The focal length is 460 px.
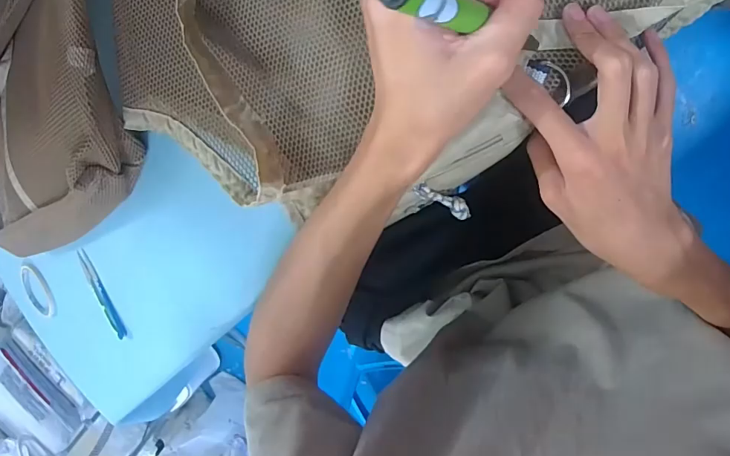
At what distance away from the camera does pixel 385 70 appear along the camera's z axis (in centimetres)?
22.8

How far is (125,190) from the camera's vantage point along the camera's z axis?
38.5 centimetres

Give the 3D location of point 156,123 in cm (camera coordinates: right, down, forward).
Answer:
(-17.4, -8.1, 33.9)

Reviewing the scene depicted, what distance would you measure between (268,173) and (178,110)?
11.0cm

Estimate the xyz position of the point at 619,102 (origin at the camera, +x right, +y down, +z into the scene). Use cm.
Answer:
(13.8, -7.0, 21.7)

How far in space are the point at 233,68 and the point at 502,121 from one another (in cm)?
19.9

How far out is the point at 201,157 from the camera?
1.137ft

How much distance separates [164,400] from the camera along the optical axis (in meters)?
0.86

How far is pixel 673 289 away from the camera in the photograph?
0.852ft

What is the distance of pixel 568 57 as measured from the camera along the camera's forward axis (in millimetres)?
245

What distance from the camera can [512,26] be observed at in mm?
194

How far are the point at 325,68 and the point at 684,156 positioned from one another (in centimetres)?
95.9

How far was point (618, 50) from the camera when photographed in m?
0.20

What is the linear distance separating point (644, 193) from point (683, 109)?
2.705 ft

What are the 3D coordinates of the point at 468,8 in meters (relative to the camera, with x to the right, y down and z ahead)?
(0.047, -0.108, 0.203)

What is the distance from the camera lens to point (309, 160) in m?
0.33
